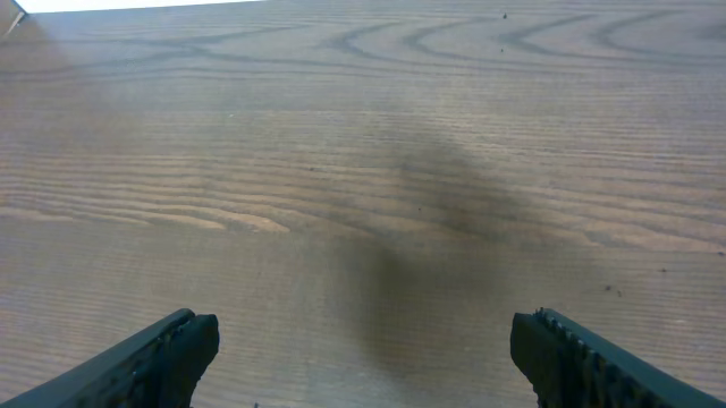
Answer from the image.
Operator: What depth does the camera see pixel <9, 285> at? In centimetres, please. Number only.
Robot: 32.6
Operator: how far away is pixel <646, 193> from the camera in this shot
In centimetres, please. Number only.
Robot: 29.8
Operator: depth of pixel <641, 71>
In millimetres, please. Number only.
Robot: 365
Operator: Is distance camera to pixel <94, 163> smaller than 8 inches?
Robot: Nope
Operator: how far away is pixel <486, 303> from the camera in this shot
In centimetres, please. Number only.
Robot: 26.9
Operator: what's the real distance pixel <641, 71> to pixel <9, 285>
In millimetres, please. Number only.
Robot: 629
